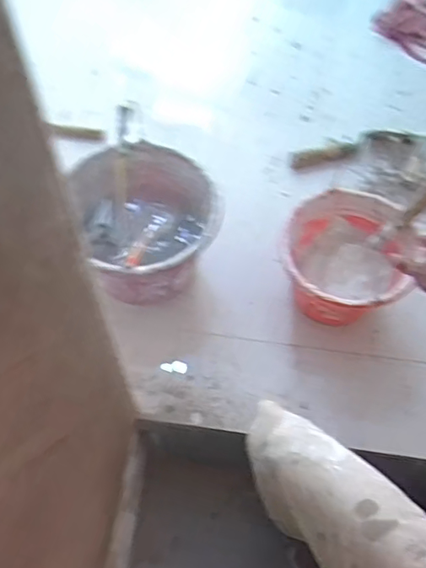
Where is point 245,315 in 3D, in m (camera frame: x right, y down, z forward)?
(0.060, 0.060, 1.002)

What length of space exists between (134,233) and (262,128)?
553 mm

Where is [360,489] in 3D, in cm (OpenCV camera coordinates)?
(17.4, 24.3, 61.5)

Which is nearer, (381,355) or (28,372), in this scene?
(28,372)

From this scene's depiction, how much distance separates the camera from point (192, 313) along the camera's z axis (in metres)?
1.009

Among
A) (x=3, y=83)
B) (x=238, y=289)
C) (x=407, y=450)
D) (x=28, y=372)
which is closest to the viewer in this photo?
(x=3, y=83)

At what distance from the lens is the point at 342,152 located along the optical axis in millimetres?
1281

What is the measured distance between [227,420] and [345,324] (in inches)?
11.31

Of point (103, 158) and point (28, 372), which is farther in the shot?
point (103, 158)

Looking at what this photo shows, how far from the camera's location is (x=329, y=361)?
0.982 m

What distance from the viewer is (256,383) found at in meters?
0.959

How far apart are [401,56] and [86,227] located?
3.506ft

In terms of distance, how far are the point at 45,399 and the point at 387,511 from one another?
0.403 meters

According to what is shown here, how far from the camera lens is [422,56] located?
1.499m

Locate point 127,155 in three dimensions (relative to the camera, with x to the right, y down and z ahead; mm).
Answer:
(-153, -230, 975)

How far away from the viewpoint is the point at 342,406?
0.947m

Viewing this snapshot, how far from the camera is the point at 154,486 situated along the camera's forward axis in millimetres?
1045

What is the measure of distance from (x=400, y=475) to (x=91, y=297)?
805 millimetres

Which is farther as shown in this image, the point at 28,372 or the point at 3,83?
the point at 28,372

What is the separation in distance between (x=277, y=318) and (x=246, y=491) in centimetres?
36.9

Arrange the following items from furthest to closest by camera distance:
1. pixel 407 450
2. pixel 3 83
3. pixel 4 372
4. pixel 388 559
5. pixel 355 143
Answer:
pixel 355 143, pixel 407 450, pixel 388 559, pixel 4 372, pixel 3 83

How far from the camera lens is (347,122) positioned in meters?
1.296

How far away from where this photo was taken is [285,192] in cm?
119.3
